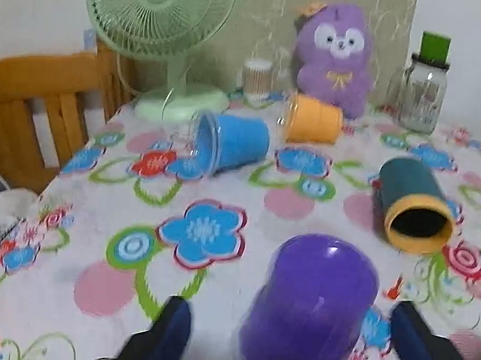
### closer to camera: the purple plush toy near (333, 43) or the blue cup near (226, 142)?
I'd say the blue cup.

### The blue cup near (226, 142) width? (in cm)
Roughly 6.0 centimetres.

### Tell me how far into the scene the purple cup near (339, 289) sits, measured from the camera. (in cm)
I'd estimate 15.5 centimetres.

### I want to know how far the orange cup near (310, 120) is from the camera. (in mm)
Approximately 429 millimetres.

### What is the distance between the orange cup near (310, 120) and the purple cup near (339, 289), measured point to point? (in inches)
That's roughly 12.6 inches.

